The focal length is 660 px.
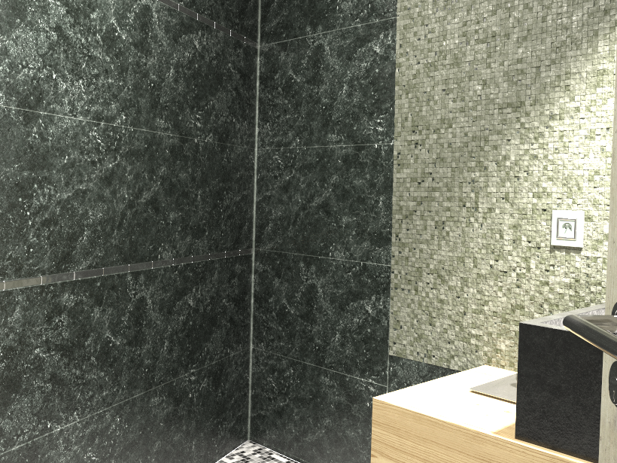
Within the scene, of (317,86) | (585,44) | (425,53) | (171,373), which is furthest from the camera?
(317,86)

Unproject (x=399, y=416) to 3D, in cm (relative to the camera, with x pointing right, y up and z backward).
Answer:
(28, -58, -206)

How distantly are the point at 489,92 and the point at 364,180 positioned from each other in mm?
771

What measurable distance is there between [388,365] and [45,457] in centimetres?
137

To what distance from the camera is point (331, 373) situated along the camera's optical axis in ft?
10.7

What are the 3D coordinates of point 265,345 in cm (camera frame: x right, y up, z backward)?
(-23, -62, -367)

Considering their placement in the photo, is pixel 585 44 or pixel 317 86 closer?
pixel 585 44

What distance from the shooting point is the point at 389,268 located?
295cm

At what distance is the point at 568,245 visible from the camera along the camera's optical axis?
225 centimetres

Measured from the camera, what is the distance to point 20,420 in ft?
7.64

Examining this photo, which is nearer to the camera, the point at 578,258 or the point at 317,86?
the point at 578,258

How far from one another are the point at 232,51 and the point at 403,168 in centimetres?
116

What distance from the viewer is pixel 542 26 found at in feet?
7.65

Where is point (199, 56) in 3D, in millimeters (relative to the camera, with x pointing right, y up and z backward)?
(-501, 814, -3160)

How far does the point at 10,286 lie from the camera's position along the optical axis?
7.42 feet

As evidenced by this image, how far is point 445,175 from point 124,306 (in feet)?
4.60

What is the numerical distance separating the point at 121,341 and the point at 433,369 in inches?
50.0

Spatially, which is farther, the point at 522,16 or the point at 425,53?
the point at 425,53

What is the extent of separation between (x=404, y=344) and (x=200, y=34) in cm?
171

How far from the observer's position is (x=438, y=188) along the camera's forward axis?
2.73 m

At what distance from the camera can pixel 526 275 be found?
2403mm

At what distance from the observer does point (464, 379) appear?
92.2 inches

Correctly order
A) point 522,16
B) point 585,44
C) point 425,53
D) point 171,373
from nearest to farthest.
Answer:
point 585,44 < point 522,16 < point 425,53 < point 171,373
